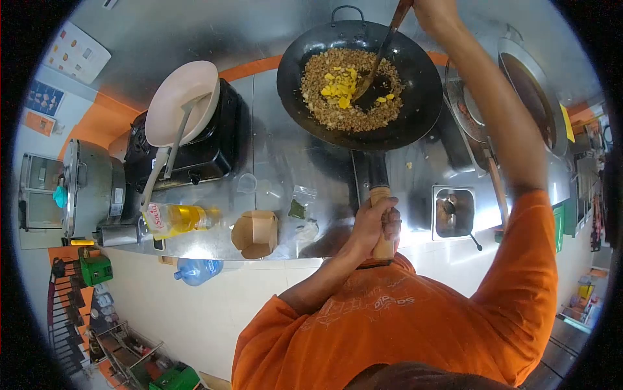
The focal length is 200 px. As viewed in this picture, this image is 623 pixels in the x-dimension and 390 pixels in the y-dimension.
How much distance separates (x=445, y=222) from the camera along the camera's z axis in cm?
54.3

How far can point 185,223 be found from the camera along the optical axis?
528 mm

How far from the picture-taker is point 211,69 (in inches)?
16.16

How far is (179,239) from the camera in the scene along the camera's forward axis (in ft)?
2.069

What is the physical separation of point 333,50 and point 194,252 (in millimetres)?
834

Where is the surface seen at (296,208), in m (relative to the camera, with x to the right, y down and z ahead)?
(-0.060, 0.036, 0.610)

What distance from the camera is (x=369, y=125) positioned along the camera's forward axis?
45.5cm

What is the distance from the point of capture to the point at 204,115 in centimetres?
43.6

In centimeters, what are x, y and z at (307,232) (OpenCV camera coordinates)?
(-2.5, 10.5, 57.7)

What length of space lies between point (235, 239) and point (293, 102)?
0.393 m

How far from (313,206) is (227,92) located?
485 mm

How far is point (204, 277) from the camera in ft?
3.865

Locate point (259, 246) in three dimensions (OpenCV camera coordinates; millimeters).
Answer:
(-181, 159, 607)

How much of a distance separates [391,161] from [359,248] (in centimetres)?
43.8

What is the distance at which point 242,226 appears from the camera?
53.6 cm

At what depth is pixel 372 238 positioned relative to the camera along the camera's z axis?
12.13 inches
